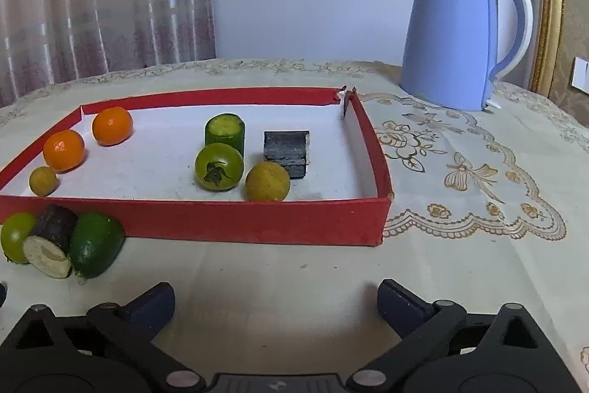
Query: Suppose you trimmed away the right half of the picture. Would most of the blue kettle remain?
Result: No
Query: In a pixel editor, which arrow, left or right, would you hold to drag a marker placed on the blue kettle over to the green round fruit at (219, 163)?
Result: Left
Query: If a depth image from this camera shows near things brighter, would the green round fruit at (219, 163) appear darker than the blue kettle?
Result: No
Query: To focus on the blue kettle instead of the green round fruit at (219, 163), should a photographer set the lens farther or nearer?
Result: Farther
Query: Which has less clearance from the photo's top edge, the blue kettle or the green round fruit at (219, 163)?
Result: The blue kettle
